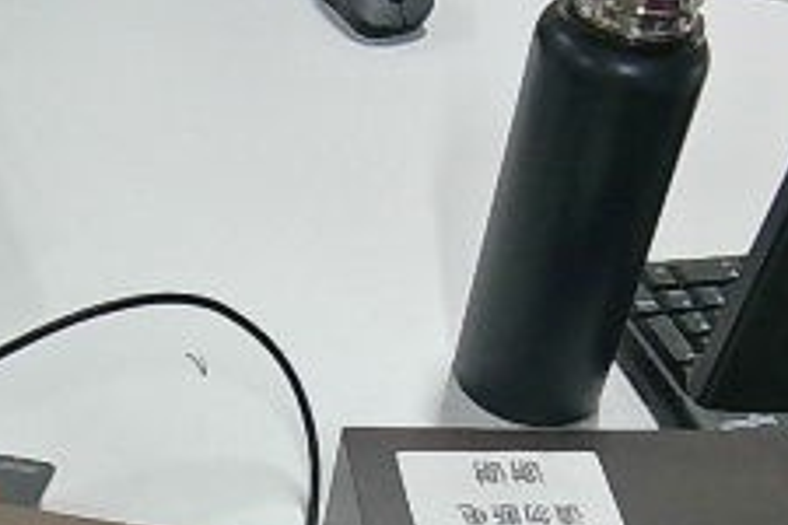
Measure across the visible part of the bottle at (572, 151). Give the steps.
True size ~ 6.8 cm
Edge pixels: (508, 133), (669, 179)
Size in pixels = sqrt((669 - 508)**2 + (179 - 133)**2) = 167 px
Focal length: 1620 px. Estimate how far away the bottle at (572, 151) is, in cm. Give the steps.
Depth = focal length * true size / size in pixels = 1620 * 6.8 / 167 = 66.0 cm
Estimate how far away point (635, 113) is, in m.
0.625
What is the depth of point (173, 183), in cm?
82.7
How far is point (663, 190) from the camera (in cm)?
66.4
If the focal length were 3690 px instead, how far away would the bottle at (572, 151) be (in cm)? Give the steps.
Depth = focal length * true size / size in pixels = 3690 * 6.8 / 167 = 150.3 cm
